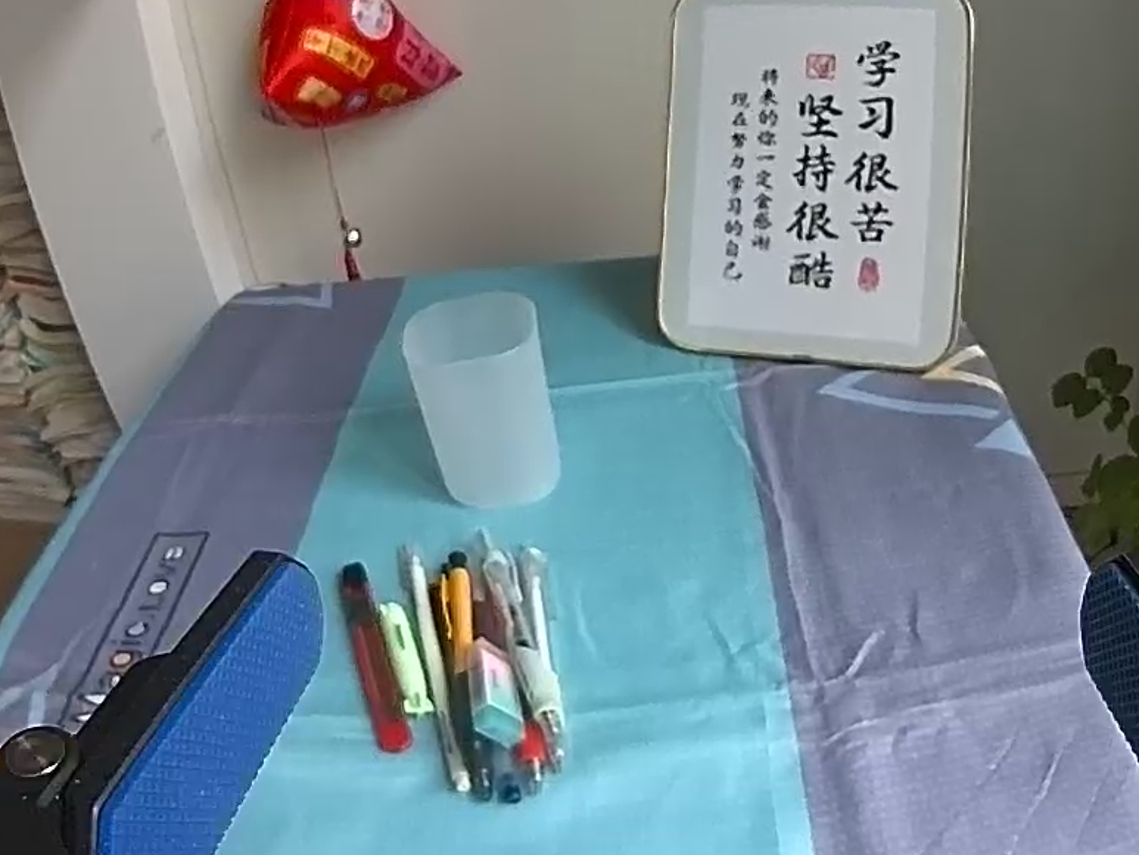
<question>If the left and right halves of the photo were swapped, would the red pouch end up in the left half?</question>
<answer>no</answer>
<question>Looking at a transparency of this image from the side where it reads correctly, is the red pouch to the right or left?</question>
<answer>left</answer>
